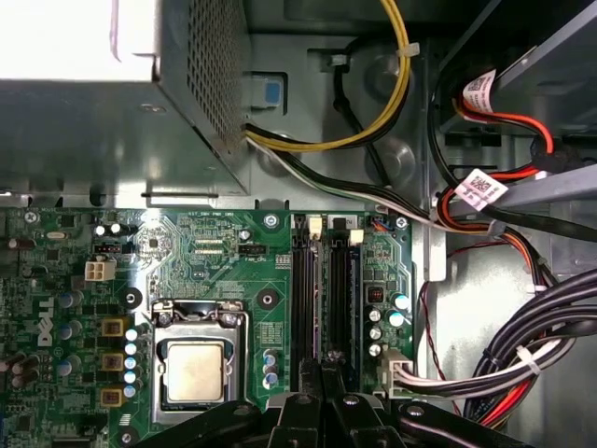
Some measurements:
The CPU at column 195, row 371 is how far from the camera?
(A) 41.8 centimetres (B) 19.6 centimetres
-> B
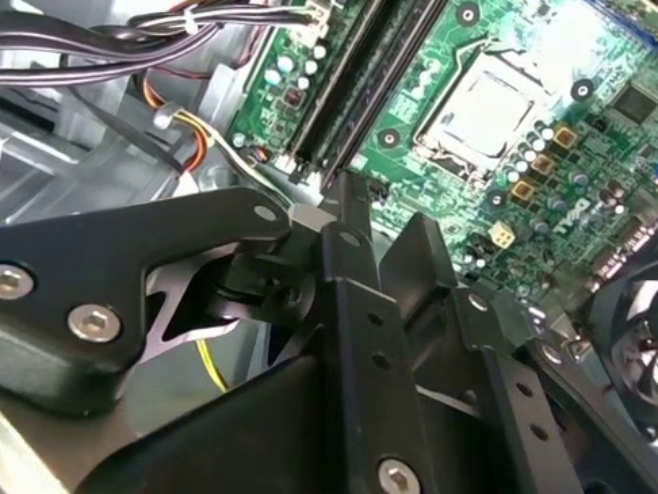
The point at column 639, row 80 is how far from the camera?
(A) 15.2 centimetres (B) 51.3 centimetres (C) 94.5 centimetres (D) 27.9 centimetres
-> D
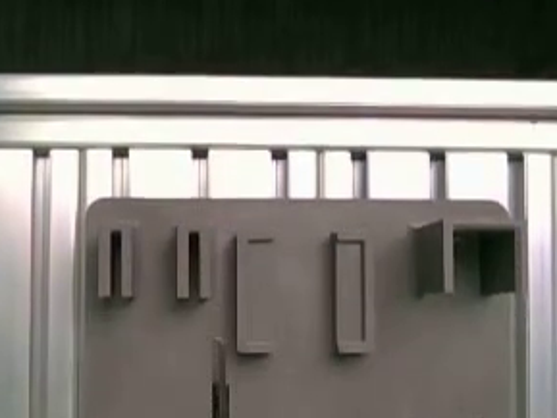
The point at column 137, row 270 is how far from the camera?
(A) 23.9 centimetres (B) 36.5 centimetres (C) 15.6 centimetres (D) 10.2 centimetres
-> B
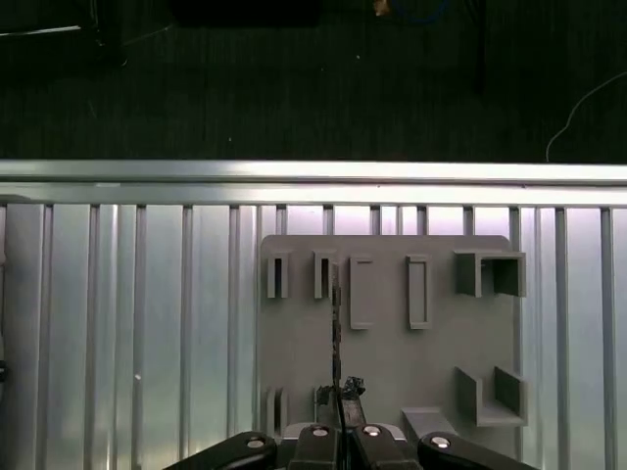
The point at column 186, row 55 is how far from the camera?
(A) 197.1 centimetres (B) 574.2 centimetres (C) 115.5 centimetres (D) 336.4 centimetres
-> C
